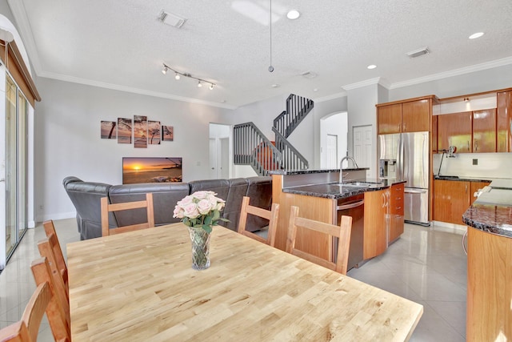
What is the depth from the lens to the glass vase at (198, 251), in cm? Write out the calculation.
Edge pixels: (199, 227), (202, 270)
Real span across the view ≈ 19.8 cm
Apparent span = sqrt((202 - 199)^2 + (270 - 227)^2) = 43 px
Focal length ≈ 240 px
Depth = focal length * real span / apparent span = 240 * 19.8 / 43 = 110.5 cm
